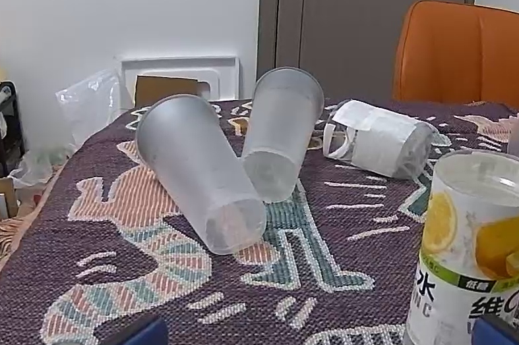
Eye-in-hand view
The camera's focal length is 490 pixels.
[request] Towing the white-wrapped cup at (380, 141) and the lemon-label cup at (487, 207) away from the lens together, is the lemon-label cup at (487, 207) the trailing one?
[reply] yes
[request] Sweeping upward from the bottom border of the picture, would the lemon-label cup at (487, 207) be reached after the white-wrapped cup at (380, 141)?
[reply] no
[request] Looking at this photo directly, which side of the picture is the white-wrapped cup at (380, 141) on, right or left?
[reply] right
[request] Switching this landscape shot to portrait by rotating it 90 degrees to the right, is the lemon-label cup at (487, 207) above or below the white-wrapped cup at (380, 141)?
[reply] below
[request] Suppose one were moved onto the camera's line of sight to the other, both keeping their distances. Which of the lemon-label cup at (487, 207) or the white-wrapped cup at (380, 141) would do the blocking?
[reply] the lemon-label cup
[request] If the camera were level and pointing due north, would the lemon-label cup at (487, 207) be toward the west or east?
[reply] east
